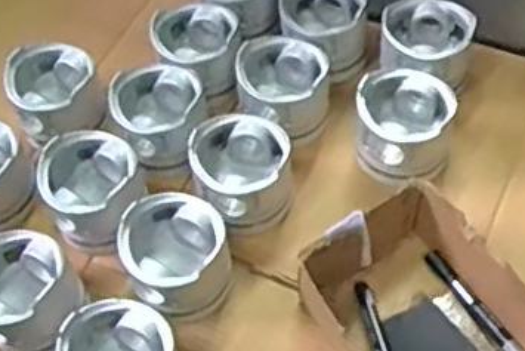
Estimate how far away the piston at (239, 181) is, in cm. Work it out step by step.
Endpoints: (239, 113), (239, 231)
True span ≈ 12.8 cm
Span in the image = 231 - 113 = 118 px
Focal length ≈ 850 px
Depth = focal length × true span / span in the image = 850 × 12.8 / 118 = 92.2 cm
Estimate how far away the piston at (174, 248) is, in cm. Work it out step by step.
Endpoints: (174, 192), (174, 318)
True span ≈ 12.8 cm
Span in the image = 318 - 192 = 126 px
Depth = focal length × true span / span in the image = 850 × 12.8 / 126 = 86.3 cm
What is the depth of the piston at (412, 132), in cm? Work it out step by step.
Endpoints: (405, 68), (405, 182)
True span ≈ 12.6 cm
Span in the image = 182 - 68 = 114 px
Depth = focal length × true span / span in the image = 850 × 12.6 / 114 = 93.9 cm
